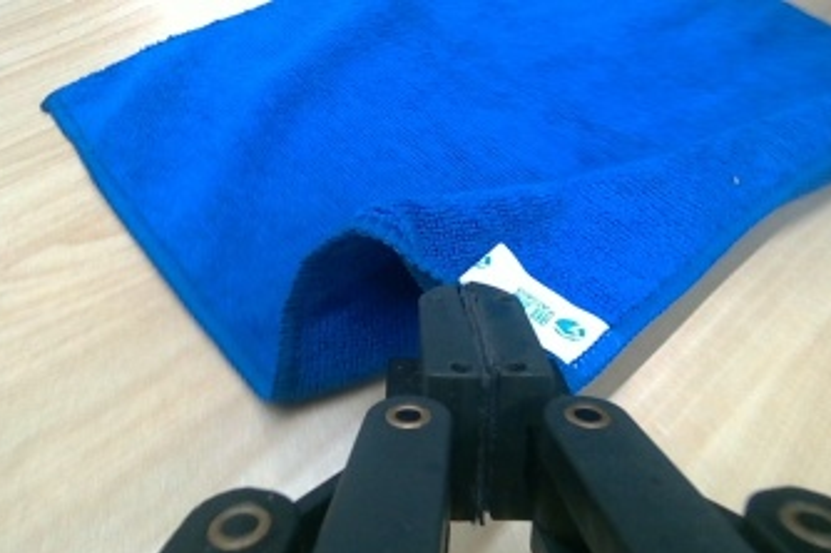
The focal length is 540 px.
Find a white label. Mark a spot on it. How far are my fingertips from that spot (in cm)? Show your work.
Where the fingertips would meet: pixel (457, 330), depth ~ 11.2 cm
White label: pixel (568, 330), depth ~ 12.8 cm
Ahead = object depth - fingertip depth = 12.8 - 11.2 = 1.6 cm
Right of the fingertips ~ 2.8 cm
Down from the fingertips ~ 0.1 cm
Total distance = sqrt(ahead**2 + right**2 + down**2) = sqrt(1.6**2 + 2.8**2 + 0.1**2) = 3.2 cm
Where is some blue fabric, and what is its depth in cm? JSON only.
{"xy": [332, 143], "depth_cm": 20.0}
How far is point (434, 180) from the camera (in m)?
0.19
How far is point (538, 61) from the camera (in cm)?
23.1
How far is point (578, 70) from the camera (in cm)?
22.8
